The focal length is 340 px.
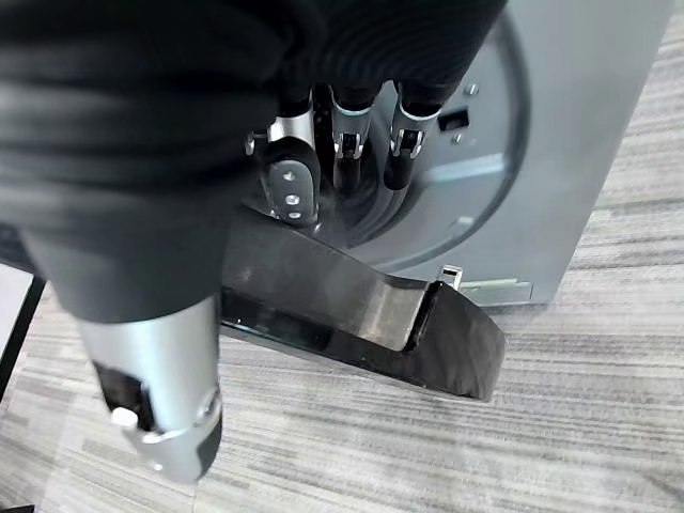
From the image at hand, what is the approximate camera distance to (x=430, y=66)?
0.249ft

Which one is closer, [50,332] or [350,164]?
[350,164]

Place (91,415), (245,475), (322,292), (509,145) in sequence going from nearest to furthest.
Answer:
(322,292), (509,145), (245,475), (91,415)

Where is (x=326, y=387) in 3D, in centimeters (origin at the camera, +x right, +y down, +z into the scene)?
(0.3, 20.7, 60.0)

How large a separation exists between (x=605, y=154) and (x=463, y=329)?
148 millimetres

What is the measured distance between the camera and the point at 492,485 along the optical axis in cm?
44.1

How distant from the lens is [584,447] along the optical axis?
412mm

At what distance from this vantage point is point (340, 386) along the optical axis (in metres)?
0.587

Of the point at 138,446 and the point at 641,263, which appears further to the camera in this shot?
the point at 641,263

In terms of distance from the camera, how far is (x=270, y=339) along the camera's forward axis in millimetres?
157

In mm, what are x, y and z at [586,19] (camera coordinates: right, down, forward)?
(118, -113, 150)

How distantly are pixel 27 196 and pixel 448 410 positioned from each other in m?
0.544

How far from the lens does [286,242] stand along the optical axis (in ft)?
0.533

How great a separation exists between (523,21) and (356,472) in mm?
568

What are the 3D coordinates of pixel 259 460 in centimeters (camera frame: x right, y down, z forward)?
(-11.9, 34.3, 61.4)

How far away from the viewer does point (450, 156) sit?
0.238 m

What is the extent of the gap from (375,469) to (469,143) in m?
0.482

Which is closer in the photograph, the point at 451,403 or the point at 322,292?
the point at 322,292

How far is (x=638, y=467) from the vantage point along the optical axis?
38.2cm

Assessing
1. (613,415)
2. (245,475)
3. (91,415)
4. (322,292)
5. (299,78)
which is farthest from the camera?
(91,415)

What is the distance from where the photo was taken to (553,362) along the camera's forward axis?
1.495 ft

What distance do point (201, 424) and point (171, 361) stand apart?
2.4cm

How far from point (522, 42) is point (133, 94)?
19.3cm
